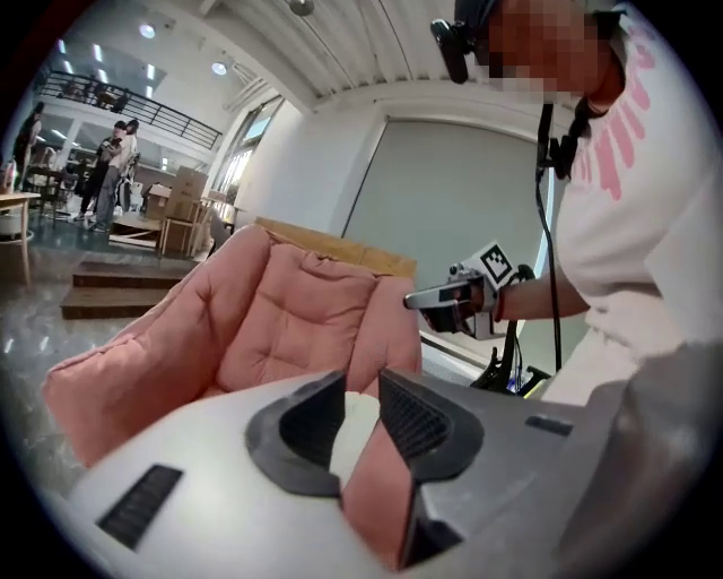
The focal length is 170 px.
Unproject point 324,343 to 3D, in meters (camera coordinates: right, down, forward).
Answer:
(-0.103, 0.164, 0.472)

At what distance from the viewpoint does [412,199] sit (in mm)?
1328

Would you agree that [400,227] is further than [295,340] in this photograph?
Yes

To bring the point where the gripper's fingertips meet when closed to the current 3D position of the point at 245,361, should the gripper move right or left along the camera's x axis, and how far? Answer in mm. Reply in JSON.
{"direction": "left", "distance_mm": 315}

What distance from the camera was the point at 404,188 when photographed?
4.450ft

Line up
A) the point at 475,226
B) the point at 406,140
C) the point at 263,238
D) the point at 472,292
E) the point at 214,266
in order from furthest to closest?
the point at 406,140 → the point at 475,226 → the point at 263,238 → the point at 214,266 → the point at 472,292

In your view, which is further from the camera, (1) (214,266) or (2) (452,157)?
(2) (452,157)

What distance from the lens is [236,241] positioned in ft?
1.462

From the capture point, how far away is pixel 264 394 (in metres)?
0.065

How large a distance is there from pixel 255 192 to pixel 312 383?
2.775m

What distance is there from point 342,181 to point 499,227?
4.514 ft

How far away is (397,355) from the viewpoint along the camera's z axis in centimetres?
40.7

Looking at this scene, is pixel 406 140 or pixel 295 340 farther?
pixel 406 140

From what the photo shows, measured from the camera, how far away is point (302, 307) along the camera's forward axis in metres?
0.488

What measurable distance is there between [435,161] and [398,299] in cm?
146.3

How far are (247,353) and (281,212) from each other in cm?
179.0

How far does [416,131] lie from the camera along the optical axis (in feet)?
4.260

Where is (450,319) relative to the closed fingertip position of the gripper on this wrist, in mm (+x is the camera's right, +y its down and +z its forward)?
(149, 5, 167)

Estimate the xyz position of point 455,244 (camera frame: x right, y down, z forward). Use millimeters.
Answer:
(725, -318, 1184)

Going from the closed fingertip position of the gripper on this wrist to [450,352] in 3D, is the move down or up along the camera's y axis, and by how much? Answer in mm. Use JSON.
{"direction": "down", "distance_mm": 450}

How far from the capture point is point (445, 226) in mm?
1215

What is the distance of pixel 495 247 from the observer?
0.787ft

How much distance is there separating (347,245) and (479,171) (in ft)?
4.192

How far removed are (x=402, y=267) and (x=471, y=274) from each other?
34.89 inches

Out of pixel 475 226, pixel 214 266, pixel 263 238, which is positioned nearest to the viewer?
pixel 214 266

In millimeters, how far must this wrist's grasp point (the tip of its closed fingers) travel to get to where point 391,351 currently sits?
331

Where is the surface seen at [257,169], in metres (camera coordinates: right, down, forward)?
(-1.587, -1.801, 2.069)
